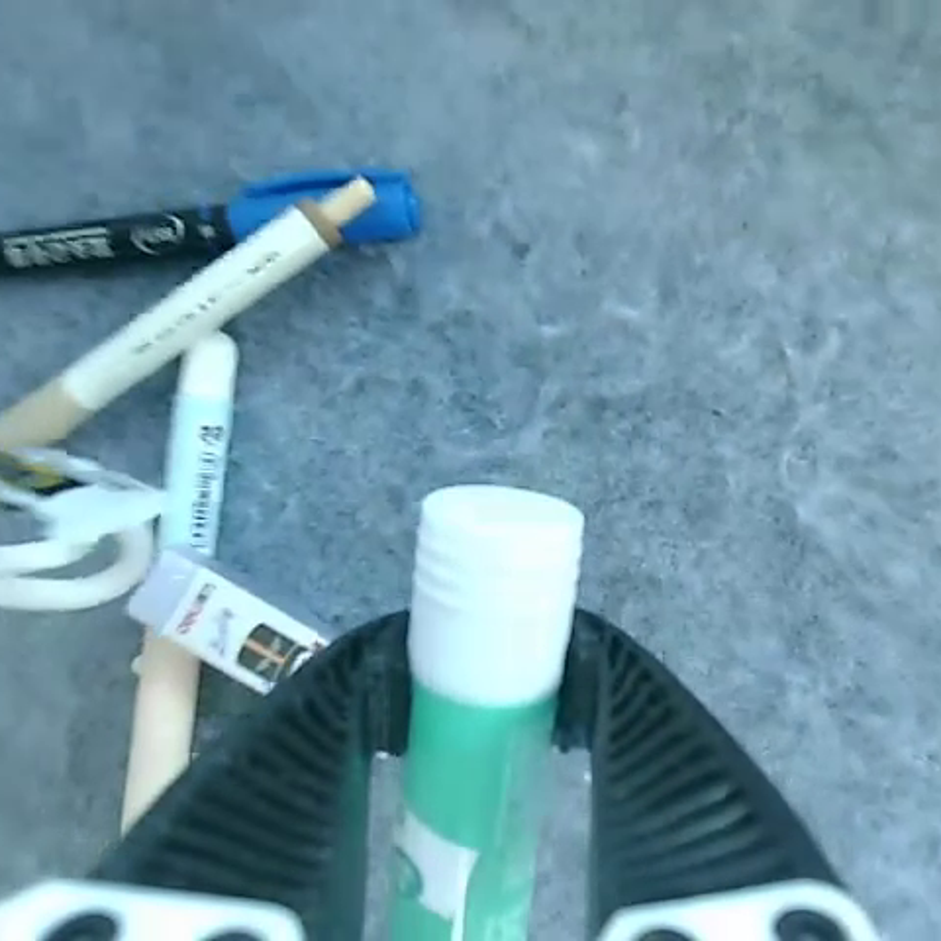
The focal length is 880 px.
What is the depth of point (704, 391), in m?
0.191
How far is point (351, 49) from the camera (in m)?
0.201
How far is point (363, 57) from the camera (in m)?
0.200
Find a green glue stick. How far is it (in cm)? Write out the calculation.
Pixel: (491, 589)
Edge pixels: (410, 709), (552, 724)
Size in pixels = √((552 − 410)² + (724 − 709)²) = 143 px
Physical size ≈ 1.9 cm
Depth = focal length × physical size ÷ size in pixels = 880 × 1.9 ÷ 143 = 11.7 cm
